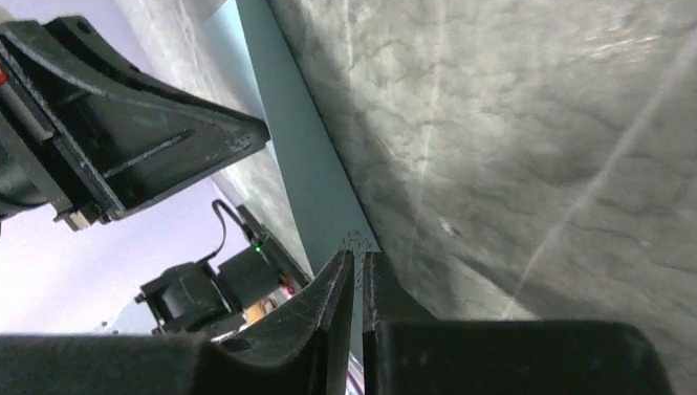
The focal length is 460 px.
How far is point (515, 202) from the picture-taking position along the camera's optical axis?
0.328ft

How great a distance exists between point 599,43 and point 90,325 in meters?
0.889

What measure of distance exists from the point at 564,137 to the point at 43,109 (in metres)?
0.233

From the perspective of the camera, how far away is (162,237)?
79.5 centimetres

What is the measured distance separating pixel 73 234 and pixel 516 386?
811mm

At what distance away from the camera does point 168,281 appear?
1.639 ft

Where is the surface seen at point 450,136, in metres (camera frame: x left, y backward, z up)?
(-0.024, -0.108, 0.015)

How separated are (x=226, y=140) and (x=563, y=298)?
0.187 m

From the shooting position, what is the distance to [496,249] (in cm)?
11.8

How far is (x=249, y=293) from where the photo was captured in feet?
1.732

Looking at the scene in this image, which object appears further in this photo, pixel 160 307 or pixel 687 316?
pixel 160 307

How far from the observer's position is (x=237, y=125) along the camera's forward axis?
9.41 inches

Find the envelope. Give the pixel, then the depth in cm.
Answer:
(299, 141), 16.8 cm

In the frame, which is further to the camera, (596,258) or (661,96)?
(596,258)

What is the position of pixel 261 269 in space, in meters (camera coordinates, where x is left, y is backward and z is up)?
(0.099, -0.531, -0.083)

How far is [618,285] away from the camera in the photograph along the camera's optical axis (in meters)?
0.085

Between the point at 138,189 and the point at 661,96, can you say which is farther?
the point at 138,189

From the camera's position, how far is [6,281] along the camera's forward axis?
2.272 feet
